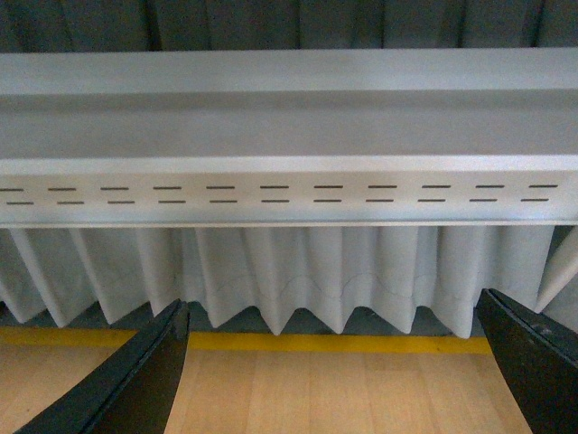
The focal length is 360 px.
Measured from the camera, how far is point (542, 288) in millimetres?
737

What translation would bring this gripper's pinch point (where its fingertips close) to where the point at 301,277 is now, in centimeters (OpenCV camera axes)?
(1.9, 10.3, 71.3)

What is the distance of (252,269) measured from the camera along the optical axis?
79.7 cm

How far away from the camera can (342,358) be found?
0.753m

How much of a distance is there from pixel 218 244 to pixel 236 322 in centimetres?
18.9

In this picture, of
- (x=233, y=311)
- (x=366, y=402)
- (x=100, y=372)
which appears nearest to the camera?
(x=100, y=372)

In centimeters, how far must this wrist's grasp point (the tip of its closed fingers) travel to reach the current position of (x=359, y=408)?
67.6

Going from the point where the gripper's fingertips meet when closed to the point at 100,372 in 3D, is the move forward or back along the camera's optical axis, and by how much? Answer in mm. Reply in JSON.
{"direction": "back", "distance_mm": 29}

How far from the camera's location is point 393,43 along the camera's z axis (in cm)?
61.4

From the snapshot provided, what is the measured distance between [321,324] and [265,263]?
0.659 ft

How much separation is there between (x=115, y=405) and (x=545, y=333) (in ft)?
0.293

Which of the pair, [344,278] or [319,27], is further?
[344,278]

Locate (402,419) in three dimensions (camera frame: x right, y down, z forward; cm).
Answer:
(21.2, 37.2, 67.1)

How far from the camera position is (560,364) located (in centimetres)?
7.2

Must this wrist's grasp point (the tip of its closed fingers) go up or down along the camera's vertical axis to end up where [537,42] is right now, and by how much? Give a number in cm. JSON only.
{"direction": "up", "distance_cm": 31.8}

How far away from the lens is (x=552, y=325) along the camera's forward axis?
0.260ft

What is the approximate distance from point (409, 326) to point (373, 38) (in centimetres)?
57.2

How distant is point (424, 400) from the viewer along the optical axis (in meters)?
0.691

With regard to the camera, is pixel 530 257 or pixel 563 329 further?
pixel 530 257

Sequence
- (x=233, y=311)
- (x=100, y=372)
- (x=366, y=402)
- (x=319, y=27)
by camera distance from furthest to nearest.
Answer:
(x=233, y=311) > (x=366, y=402) > (x=319, y=27) > (x=100, y=372)

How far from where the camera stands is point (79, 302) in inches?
32.06

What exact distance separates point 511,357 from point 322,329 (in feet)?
2.428

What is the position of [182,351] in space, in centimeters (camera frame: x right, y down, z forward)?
(-2.8, 3.5, 9.5)

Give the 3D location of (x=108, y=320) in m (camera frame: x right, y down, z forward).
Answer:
(-0.386, 0.212, 0.763)

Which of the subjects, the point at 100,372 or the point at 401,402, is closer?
the point at 100,372

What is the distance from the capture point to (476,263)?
0.709 metres

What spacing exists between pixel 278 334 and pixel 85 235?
0.460m
